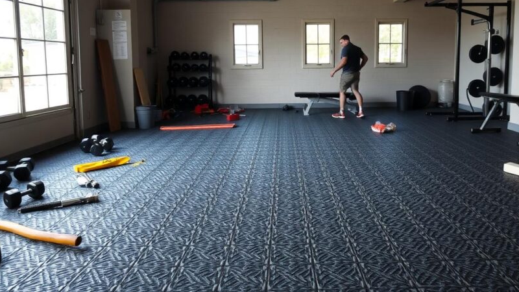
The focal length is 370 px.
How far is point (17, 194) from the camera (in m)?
2.936
